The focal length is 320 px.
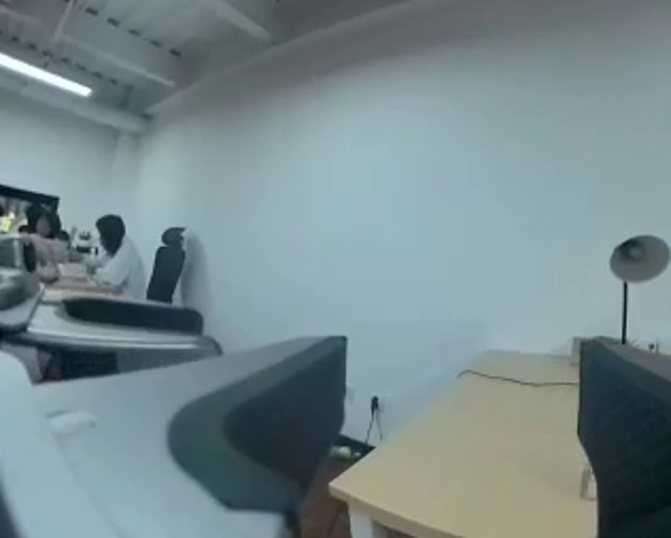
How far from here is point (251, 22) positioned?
2.112 meters

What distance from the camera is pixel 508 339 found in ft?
4.130

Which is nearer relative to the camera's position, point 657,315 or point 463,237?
point 657,315

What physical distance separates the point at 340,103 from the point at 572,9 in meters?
1.444

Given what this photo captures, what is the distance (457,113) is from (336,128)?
0.790 metres

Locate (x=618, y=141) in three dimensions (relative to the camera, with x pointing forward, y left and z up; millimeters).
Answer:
(875, -1112, 474)

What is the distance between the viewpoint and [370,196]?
1.710 m

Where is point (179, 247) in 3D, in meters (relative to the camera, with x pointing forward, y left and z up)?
(2.921, 1.363, 0.140)

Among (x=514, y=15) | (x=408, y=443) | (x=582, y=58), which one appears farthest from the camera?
(x=514, y=15)

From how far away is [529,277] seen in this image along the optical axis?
3.877ft

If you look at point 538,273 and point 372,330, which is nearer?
point 538,273

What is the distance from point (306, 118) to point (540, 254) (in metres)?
1.688

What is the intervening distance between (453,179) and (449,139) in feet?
0.690

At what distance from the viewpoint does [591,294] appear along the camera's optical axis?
101.7 centimetres

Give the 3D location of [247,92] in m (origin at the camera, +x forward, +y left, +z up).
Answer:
(2.563, 0.825, 1.416)

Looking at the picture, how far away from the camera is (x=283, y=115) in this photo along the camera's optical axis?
87.24 inches

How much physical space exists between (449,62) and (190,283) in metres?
2.764

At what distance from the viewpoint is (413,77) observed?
4.982 feet

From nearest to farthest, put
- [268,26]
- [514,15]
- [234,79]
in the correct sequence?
1. [514,15]
2. [268,26]
3. [234,79]

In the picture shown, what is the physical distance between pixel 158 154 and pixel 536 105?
13.499ft

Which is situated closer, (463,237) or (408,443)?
(408,443)

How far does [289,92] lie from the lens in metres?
2.190

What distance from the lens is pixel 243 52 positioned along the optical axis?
99.36 inches
